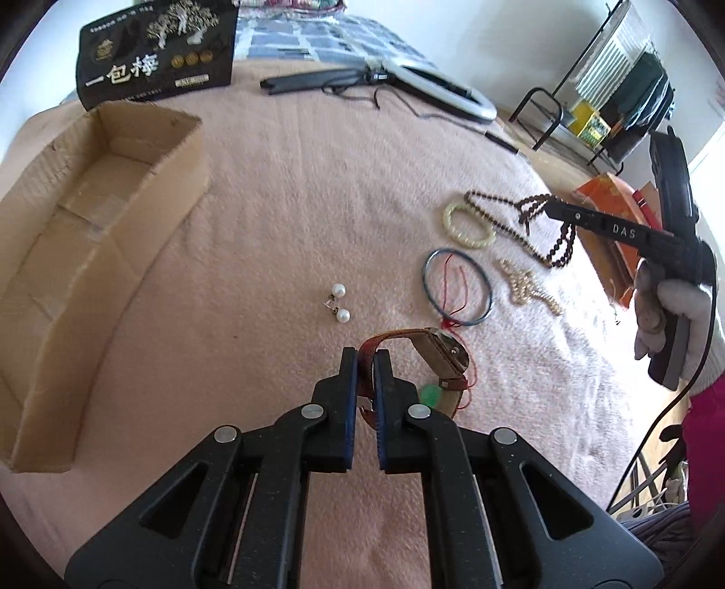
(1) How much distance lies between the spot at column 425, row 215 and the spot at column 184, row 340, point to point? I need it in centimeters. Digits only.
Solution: 21.7
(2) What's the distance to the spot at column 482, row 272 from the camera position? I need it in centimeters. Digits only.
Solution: 23.3
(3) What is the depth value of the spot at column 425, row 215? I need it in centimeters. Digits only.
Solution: 24.6
